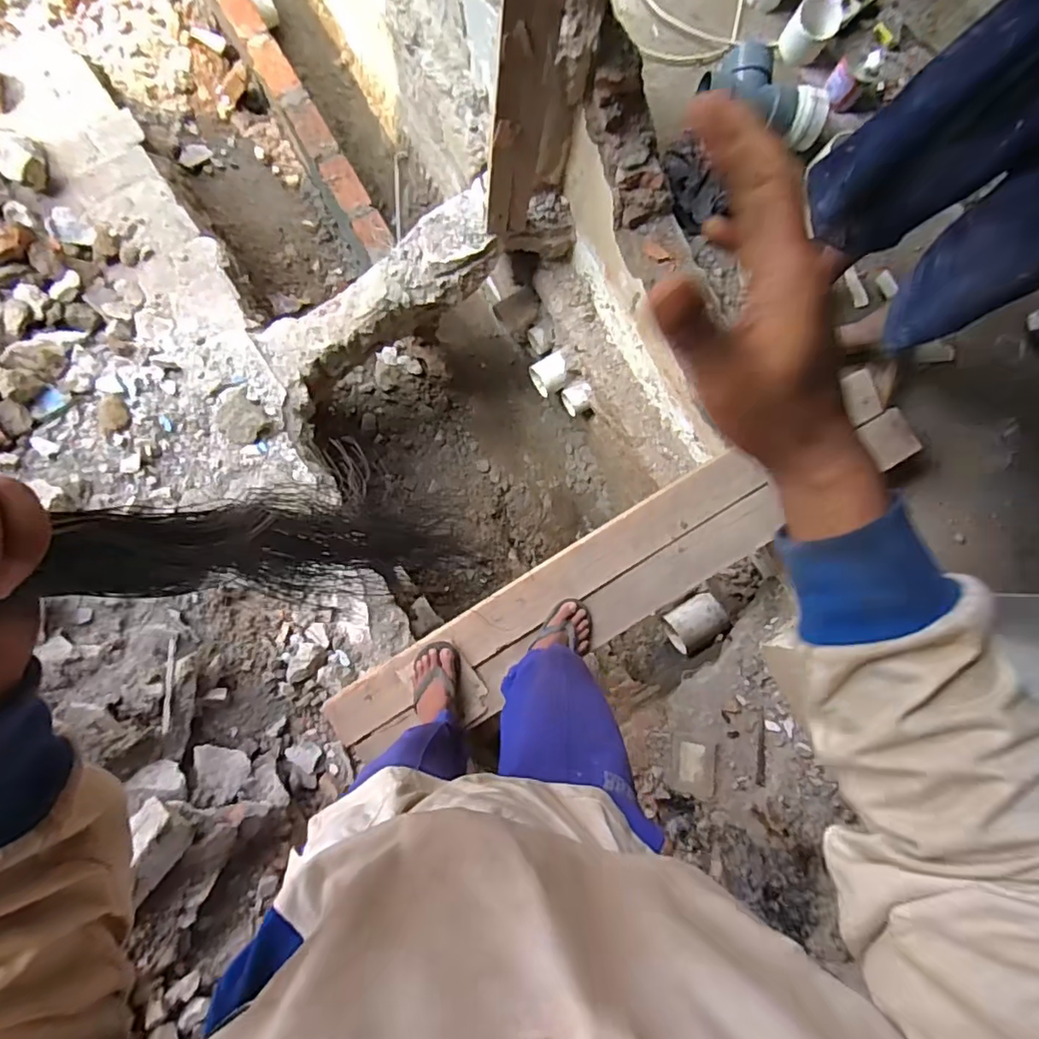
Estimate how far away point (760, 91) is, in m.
1.415
